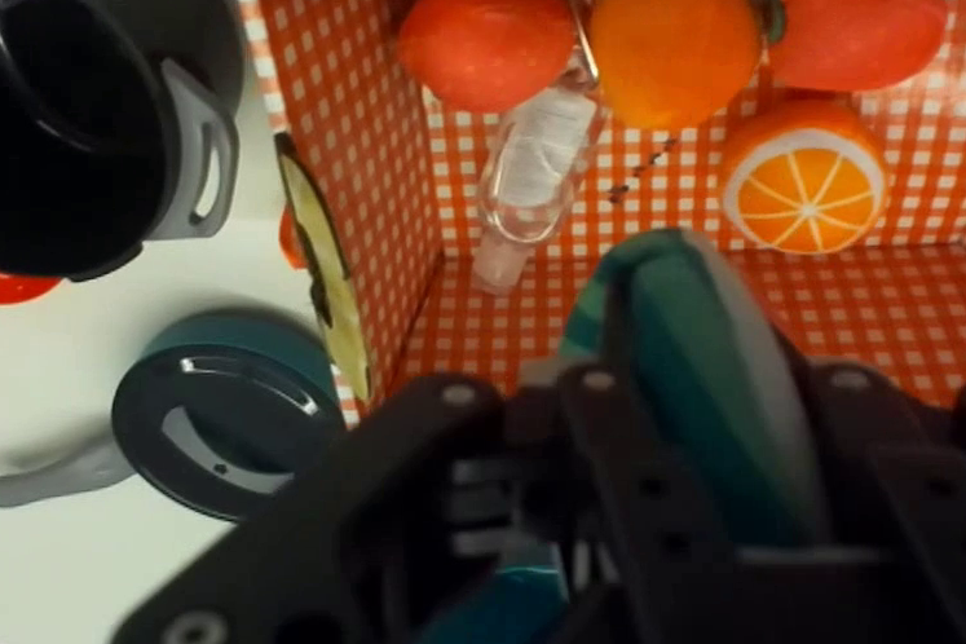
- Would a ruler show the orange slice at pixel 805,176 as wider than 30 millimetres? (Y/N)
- Y.
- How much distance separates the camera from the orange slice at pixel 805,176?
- It's about 31.8 centimetres away.
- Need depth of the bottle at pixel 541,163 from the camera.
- Depth: 35.6 centimetres.
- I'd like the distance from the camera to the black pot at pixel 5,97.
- 36.3 centimetres.
